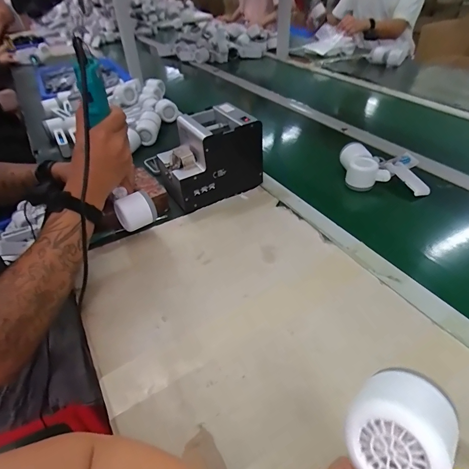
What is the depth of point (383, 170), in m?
0.689
